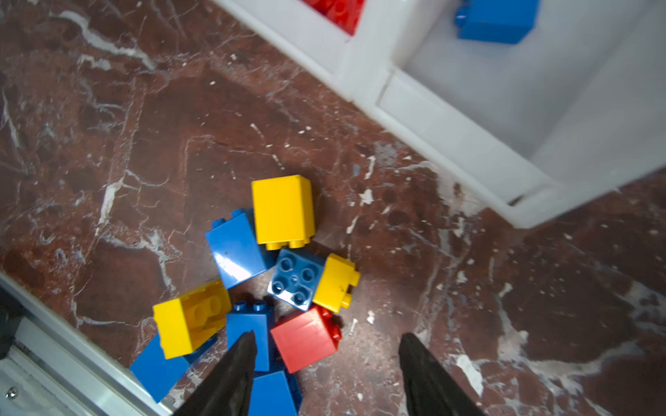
Query: If the gripper moved right, as seen from its wrist camera, would that carry it toward the single blue lego at [497, 19]?
Result: yes
Query: From the camera's viewpoint, on which side of the single blue lego at [497, 19] is the red lego at [305, 336] not located: right or left?
Result: right
